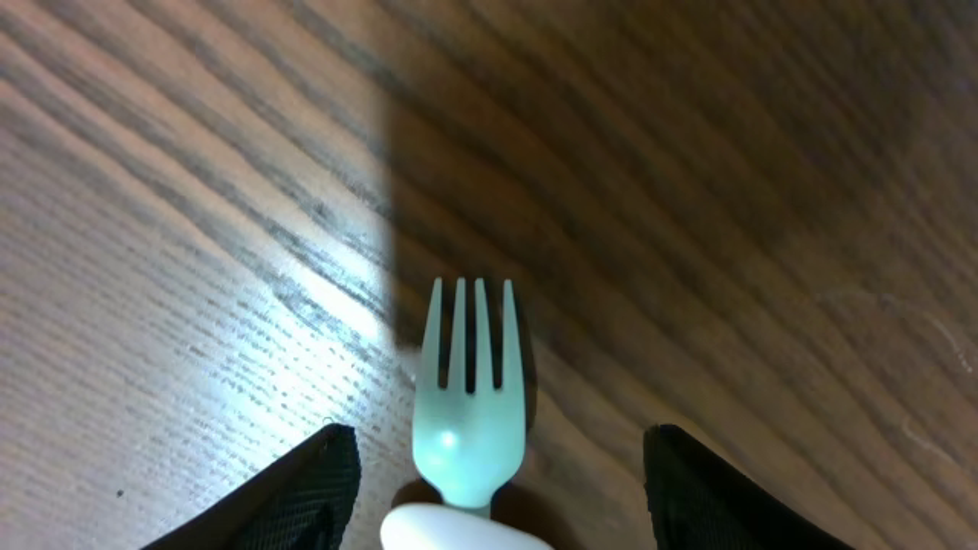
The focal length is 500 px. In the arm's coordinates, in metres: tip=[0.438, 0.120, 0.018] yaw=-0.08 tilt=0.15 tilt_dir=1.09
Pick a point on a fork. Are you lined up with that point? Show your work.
Fork: at (469, 425)
Spot straight below the gripper: (485, 403)
Gap right in the picture ≈ -0.004 m
Gap up in the picture ≈ -0.005 m
Picture right, in the arm's axes = (cos(yaw), sin(yaw)) = (cos(-0.08), sin(-0.08)) = (0.997, -0.080)
Picture up, in the arm's axes = (-sin(yaw), cos(yaw)) = (0.080, 0.997)
Move = gap right × picture right + gap up × picture up = -0.004 × (0.997, -0.080) + (-0.005) × (0.080, 0.997) = (-0.004, -0.005) m
New position = tip + move = (0.438, 0.120) + (-0.004, -0.005) = (0.434, 0.115) m
Length of the move = √((-0.004)² + (-0.005)²) = 0.006 m
Lined up (within 0.02 m)? 0.006 < 0.02, so yes
